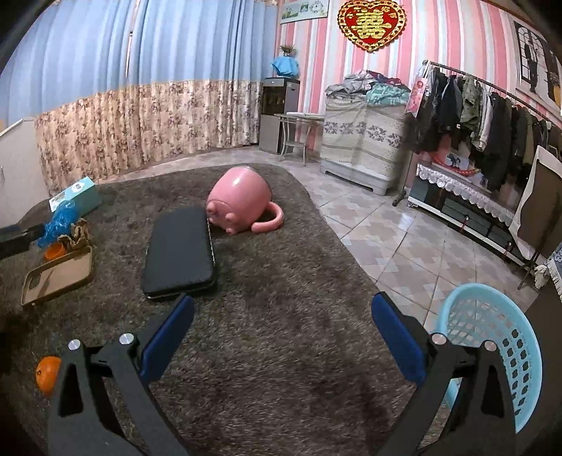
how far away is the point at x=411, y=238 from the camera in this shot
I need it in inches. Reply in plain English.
The distance between the lens and the point at x=411, y=238 is 49.7 inches.
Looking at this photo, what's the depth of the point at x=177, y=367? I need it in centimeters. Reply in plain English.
The point at x=177, y=367 appears at a camera distance of 12.9 centimeters.
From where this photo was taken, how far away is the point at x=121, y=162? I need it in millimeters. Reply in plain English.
The point at x=121, y=162 is at a depth of 1729 millimeters.
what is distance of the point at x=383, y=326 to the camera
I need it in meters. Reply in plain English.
From the viewpoint of this photo, the point at x=383, y=326 is 0.089 meters away.
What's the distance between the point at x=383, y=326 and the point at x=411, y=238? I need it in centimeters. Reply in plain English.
distance from the point at x=383, y=326 to the point at x=411, y=238 is roughly 142.9 centimeters
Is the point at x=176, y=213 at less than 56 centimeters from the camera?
yep
